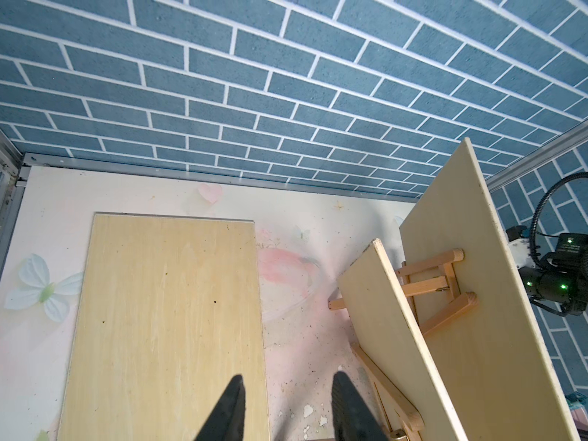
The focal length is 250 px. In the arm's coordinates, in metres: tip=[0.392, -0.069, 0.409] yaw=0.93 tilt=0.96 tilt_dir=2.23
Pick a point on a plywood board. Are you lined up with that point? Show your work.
Plywood board: at (168, 334)
Going straight down, the gripper lands at: (207, 365)
Gap right in the picture ≈ -0.070 m
Gap up in the picture ≈ 0.046 m
Picture right, in the arm's axes = (cos(yaw), sin(yaw)) = (cos(0.93), sin(0.93)) = (0.598, 0.802)
Picture up, in the arm's axes = (-sin(yaw), cos(yaw)) = (-0.802, 0.598)
Move = gap right × picture right + gap up × picture up = -0.070 × (0.598, 0.802) + 0.046 × (-0.802, 0.598) = (-0.079, -0.029) m
Target = tip + move = (0.392, -0.069) + (-0.079, -0.029) = (0.313, -0.098) m
Length of the move = √((-0.079)² + (-0.029)²) = 0.084 m
Lined up (within 0.02 m)? 0.084 ≥ 0.02, so no
